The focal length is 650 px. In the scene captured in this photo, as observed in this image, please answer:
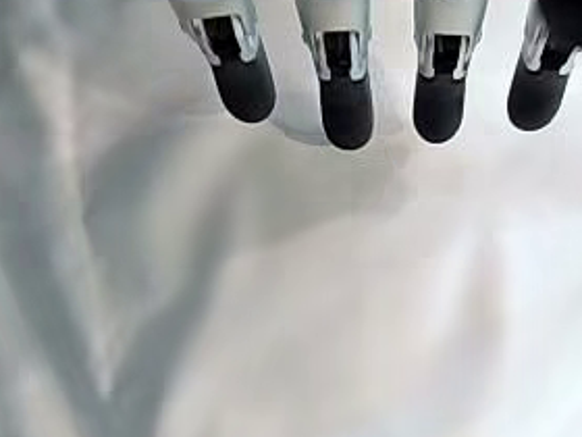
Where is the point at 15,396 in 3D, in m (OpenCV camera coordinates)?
(-0.072, 0.048, 0.191)

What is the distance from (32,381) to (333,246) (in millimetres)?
89

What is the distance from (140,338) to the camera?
18.6 cm

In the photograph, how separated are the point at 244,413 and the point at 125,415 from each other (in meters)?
0.03

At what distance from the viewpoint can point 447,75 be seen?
0.16 m

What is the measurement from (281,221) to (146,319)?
0.148 ft

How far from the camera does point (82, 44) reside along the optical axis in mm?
183

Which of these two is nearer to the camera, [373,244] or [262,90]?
[262,90]

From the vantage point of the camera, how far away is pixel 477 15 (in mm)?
145

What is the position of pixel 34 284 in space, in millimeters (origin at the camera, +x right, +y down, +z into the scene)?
(-65, 18, 188)

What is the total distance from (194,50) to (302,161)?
40 millimetres

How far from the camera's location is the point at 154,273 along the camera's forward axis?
18.5 cm

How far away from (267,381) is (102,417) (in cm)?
4.4

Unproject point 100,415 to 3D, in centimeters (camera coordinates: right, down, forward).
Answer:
(-5.0, 5.4, 18.8)

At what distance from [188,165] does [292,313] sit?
5.1cm

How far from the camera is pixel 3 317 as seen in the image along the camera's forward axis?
0.624 ft

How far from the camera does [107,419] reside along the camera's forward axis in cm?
18.8

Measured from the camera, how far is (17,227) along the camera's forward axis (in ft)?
0.61

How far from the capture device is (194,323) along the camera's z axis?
187mm
